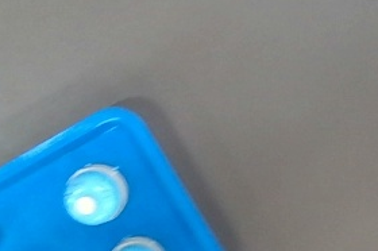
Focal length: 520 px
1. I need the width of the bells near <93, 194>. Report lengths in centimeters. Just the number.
6.3
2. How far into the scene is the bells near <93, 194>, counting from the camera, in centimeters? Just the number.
54.1
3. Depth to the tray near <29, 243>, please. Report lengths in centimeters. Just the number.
59.2
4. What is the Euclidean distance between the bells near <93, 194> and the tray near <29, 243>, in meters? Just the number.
0.123
